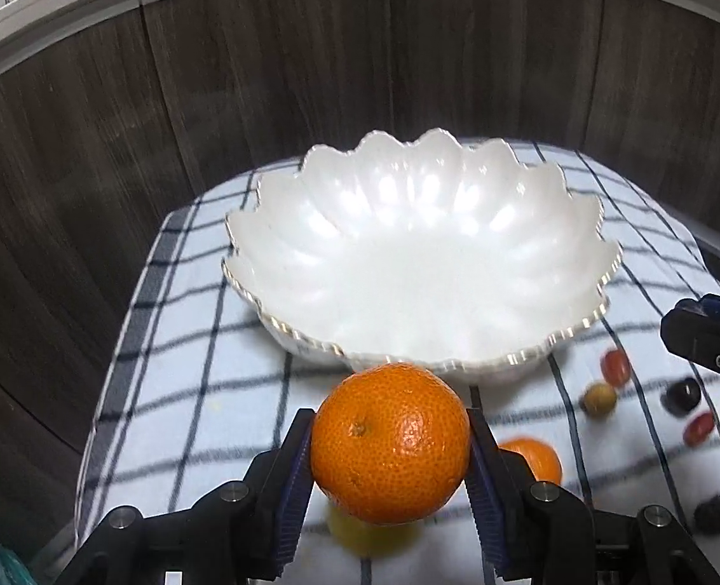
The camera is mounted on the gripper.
Q: Depth check: is the surface at (679, 436) in front of the surface at (586, 135) from the camera's point of view?
A: Yes.
Q: does the surface at (705, 277) sit closer to the lens than the surface at (205, 474) does
A: No.
Q: the depth at the surface at (246, 342), in millimetres?
A: 281 mm.
Q: Tell me the distance from the viewpoint to the surface at (356, 346). I need it in millimetres.
A: 257 mm.
